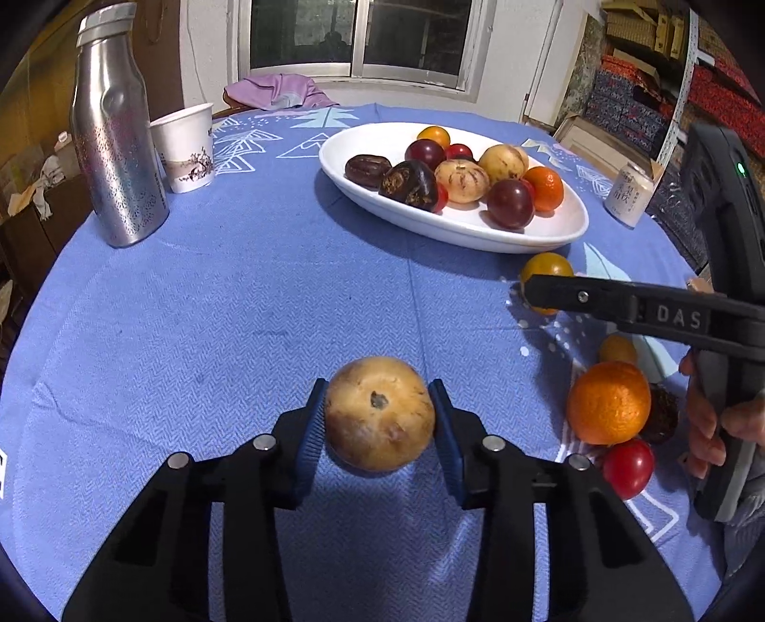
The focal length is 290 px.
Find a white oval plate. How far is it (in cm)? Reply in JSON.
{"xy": [466, 225], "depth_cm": 15.9}
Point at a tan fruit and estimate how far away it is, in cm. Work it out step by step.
Pixel: (378, 406)
Opposite edges: (324, 414), (434, 414)
Size in the image = 434 - 324 = 110 px
Physical size ≈ 4.0 cm
Distance = focal length * physical size / size in the image = 290 * 4.0 / 110 = 10.5 cm
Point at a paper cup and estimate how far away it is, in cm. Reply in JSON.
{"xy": [181, 135], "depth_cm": 19.0}
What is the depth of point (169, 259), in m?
0.174
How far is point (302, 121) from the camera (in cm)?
38.1
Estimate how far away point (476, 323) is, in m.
0.164
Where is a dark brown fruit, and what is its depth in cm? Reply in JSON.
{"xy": [410, 182], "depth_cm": 17.9}
